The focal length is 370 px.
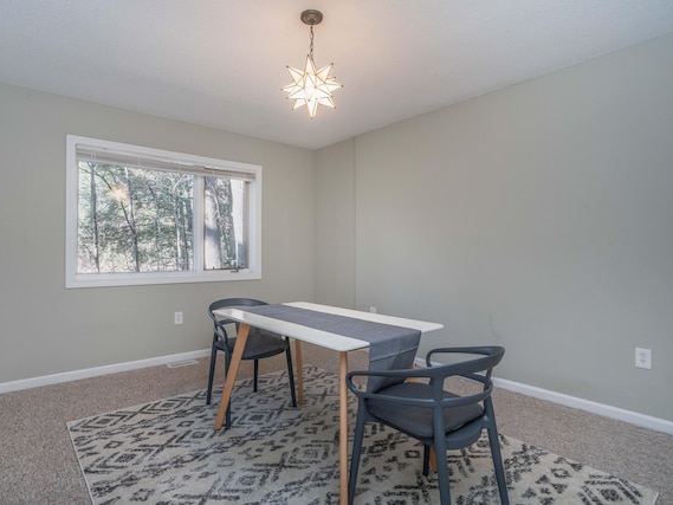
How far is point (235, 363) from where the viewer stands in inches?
83.0

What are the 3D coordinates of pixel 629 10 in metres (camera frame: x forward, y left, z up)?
(1.98, -1.52, 1.26)

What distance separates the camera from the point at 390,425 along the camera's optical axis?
140 cm

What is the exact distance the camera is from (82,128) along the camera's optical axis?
3032 mm

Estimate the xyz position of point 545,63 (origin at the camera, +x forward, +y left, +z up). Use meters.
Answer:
(2.52, -1.39, 1.26)

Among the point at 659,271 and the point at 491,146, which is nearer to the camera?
the point at 659,271

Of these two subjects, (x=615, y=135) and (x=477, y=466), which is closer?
(x=477, y=466)

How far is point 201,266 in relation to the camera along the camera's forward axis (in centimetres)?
378

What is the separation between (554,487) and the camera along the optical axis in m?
1.66

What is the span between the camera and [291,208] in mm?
4436

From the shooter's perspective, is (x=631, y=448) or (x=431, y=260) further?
(x=431, y=260)

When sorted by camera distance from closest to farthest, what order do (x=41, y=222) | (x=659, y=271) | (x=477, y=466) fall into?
(x=477, y=466)
(x=659, y=271)
(x=41, y=222)

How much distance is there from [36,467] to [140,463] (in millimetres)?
473

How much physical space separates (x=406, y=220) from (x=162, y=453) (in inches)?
105

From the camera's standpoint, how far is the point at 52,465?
5.78 ft

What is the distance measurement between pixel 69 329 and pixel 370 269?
9.00 ft

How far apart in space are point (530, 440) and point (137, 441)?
2.15 m

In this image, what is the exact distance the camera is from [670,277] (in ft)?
7.25

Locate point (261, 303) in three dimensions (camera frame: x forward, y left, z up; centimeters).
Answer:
(294, 59, -40)

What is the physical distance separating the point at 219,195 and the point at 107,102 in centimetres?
127

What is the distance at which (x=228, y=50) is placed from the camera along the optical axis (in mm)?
2318

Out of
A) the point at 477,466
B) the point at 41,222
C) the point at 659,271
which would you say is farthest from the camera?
the point at 41,222

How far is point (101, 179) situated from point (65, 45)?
122cm
